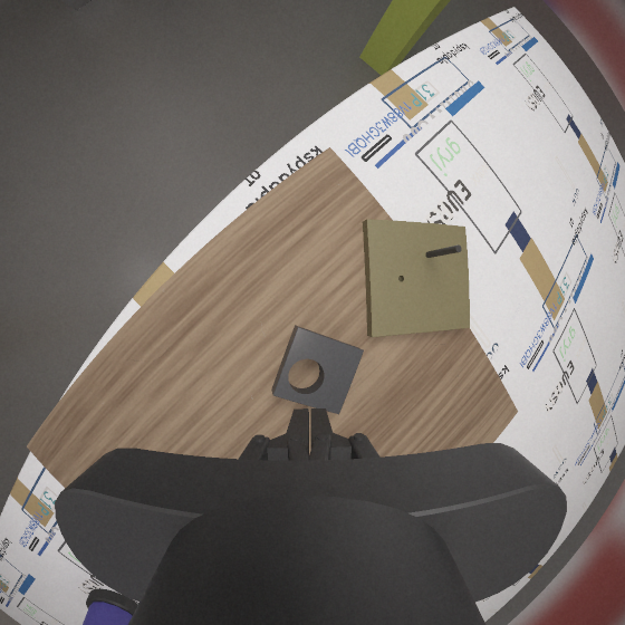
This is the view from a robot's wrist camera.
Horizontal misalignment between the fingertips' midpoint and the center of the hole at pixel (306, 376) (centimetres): 2
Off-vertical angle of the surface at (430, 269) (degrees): 90
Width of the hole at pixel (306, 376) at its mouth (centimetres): 3
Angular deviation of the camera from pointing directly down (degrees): 12
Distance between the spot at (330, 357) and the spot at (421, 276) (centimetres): 12
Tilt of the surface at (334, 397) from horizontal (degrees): 0
